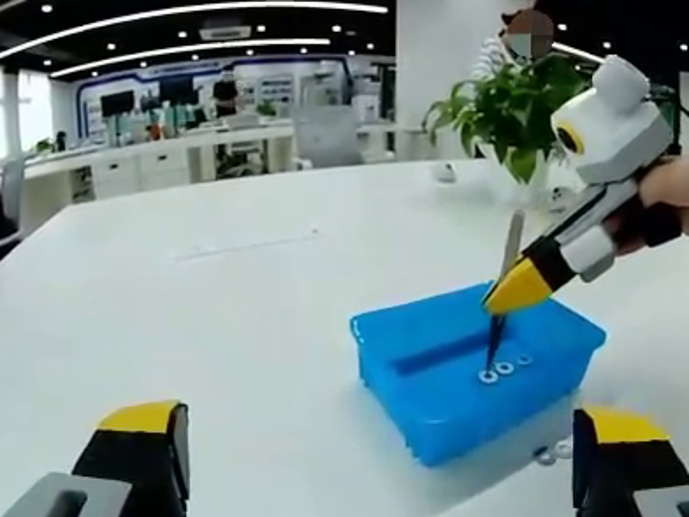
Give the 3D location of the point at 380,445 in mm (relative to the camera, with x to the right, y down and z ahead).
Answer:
(21, 126, 227)

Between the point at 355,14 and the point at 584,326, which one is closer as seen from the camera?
the point at 584,326

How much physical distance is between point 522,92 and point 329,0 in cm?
445.0

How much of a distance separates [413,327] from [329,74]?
4.926 meters

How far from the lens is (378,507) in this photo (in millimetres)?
182

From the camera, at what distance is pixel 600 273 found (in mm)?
202

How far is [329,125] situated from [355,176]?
4.560ft

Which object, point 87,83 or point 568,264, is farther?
point 87,83

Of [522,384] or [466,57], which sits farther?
[466,57]

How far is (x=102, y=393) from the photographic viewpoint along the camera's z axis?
0.261 meters

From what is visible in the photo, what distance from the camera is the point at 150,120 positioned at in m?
4.343

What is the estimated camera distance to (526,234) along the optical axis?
568 millimetres

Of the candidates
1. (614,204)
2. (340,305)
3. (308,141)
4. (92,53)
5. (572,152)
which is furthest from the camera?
(92,53)

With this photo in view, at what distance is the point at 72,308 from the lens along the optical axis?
386 millimetres

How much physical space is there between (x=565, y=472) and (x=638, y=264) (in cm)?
41.7

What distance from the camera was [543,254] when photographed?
0.211 m

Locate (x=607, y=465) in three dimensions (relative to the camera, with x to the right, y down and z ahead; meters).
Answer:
(0.059, 0.051, 0.060)

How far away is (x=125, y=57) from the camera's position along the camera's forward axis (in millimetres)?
4158

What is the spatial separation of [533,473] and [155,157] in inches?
104.57

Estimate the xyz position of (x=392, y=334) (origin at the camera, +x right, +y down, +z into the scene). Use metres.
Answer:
(0.038, 0.061, 0.288)

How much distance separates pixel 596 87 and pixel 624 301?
0.969ft

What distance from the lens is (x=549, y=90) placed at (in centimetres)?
58.3

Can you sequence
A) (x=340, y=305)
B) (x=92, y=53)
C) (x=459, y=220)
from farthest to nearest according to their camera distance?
(x=92, y=53), (x=459, y=220), (x=340, y=305)
